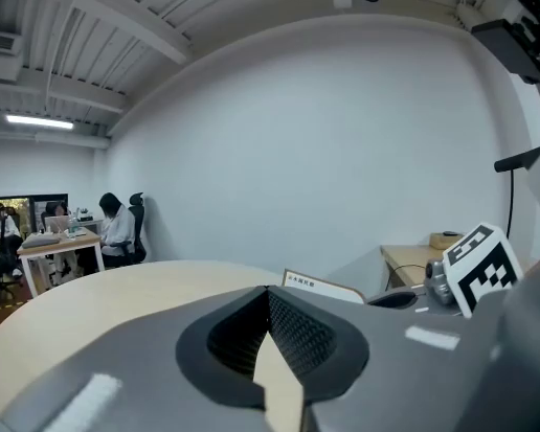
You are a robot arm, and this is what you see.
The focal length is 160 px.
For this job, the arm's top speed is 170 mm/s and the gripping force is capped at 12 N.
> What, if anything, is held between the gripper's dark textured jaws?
The gripper isn't holding anything.
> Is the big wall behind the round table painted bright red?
No, it's white.
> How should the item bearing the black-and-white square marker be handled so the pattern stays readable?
Hold its edges, keeping the pattern uncovered.
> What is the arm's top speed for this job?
The arm's top speed is 170 mm/s.
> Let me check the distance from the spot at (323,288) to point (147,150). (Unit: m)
2.47 m.
